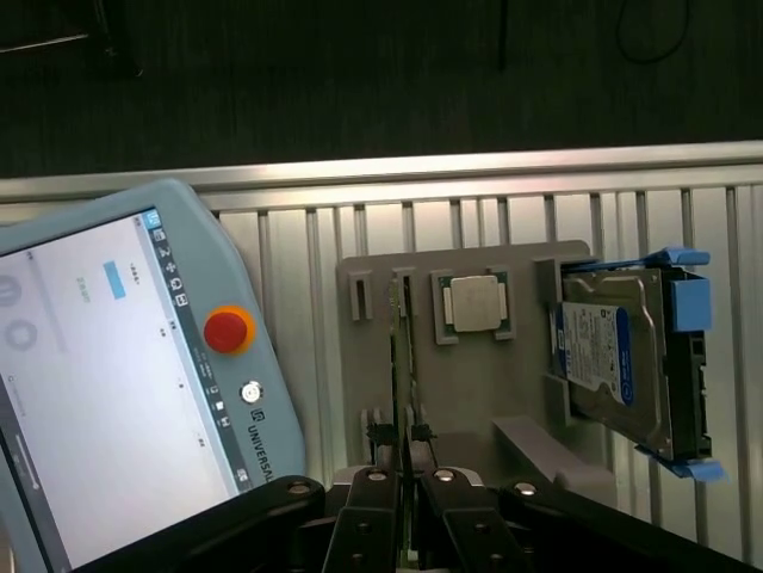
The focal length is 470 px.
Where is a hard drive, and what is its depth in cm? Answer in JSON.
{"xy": [628, 322], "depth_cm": 26.9}
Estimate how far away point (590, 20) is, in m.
1.27
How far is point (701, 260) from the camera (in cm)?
23.1
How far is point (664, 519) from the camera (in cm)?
40.2
